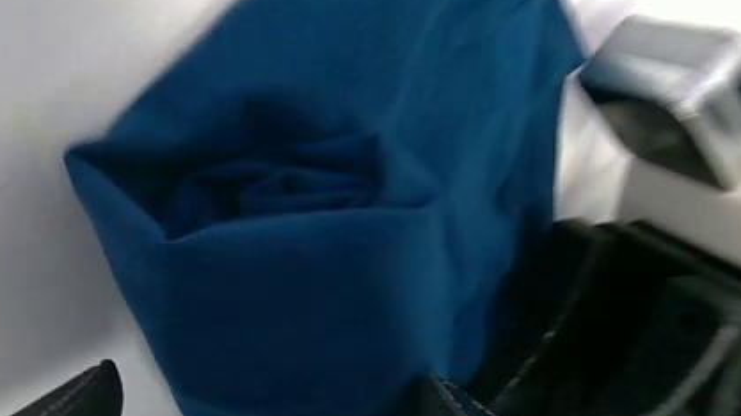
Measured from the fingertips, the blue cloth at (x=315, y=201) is 4cm away.
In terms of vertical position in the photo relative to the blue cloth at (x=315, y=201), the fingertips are further down.
